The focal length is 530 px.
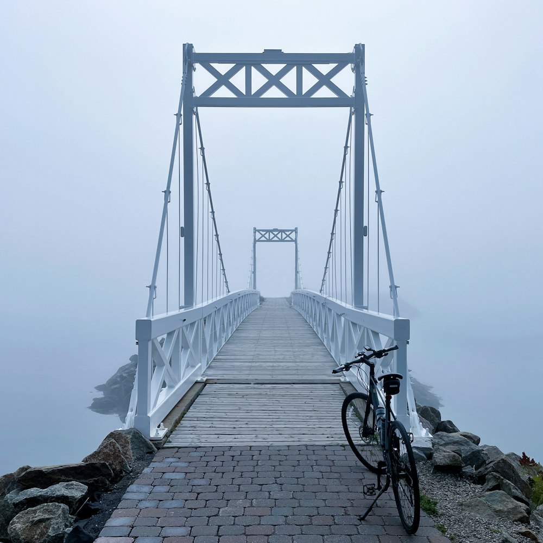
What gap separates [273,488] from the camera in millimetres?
3328

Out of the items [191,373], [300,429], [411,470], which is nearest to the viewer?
[411,470]

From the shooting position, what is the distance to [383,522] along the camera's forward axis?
2.90 m

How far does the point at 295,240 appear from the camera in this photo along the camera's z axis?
144ft

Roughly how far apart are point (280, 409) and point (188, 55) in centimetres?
479

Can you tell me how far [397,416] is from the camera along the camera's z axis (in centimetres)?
436

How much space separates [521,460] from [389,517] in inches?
161

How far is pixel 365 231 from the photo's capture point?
24.1 feet

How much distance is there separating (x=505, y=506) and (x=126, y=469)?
2435 mm

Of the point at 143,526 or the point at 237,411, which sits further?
the point at 237,411

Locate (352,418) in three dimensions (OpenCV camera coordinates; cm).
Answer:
(65, 119, 429)

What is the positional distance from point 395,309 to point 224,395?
7.72ft

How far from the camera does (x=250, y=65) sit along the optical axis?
289 inches

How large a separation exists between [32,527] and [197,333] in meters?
4.38

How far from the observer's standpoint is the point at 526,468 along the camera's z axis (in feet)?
18.4

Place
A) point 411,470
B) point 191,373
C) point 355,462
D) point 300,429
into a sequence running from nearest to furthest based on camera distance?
point 411,470 → point 355,462 → point 300,429 → point 191,373

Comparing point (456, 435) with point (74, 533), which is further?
point (456, 435)

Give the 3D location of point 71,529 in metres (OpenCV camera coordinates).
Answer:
(-1.05, 1.35, 2.78)

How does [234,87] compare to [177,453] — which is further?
[234,87]

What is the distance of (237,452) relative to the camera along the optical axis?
4078mm

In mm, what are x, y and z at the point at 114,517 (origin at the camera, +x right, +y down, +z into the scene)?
(-881, 1380, 2967)

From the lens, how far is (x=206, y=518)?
2914 mm

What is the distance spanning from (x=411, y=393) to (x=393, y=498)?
4.84ft
